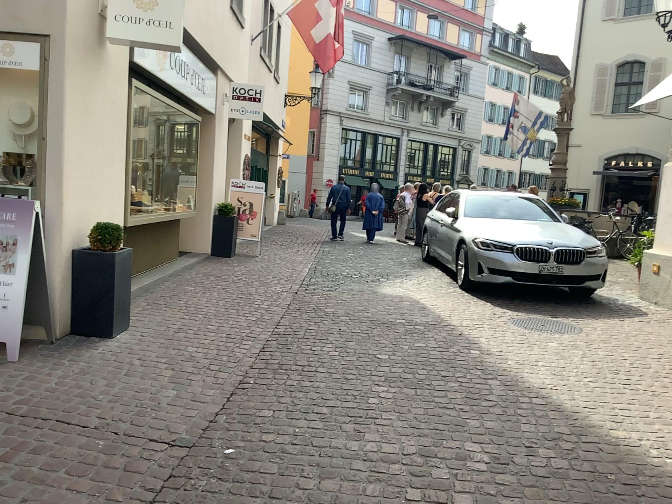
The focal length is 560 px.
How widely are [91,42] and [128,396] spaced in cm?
273

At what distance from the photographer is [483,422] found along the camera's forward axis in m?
3.24

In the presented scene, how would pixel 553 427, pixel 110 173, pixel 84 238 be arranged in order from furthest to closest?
pixel 110 173 → pixel 84 238 → pixel 553 427

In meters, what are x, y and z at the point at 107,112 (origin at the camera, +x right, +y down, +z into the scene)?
(-1.87, -1.17, 4.68)

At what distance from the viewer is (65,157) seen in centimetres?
418

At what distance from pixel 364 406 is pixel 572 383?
5.17 ft

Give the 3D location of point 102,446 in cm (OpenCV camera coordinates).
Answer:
(-113, 96, 277)

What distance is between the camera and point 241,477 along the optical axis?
2574mm

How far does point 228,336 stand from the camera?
15.8ft

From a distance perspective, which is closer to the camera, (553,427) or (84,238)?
(553,427)

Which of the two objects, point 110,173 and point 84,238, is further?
point 110,173

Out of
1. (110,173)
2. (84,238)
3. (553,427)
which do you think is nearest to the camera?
(553,427)

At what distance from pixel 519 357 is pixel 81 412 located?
3254 mm

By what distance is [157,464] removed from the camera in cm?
266

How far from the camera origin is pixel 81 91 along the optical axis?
4289mm

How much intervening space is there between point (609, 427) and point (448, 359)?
1.40 m

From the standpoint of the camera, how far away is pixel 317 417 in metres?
3.26

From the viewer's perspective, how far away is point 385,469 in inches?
105

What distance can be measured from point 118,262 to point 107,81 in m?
1.52

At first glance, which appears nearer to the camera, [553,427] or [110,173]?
[553,427]

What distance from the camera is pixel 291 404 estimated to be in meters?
3.44

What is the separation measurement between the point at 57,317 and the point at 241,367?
1502 millimetres

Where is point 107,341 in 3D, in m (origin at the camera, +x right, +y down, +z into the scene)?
(-1.74, 0.69, 4.35)
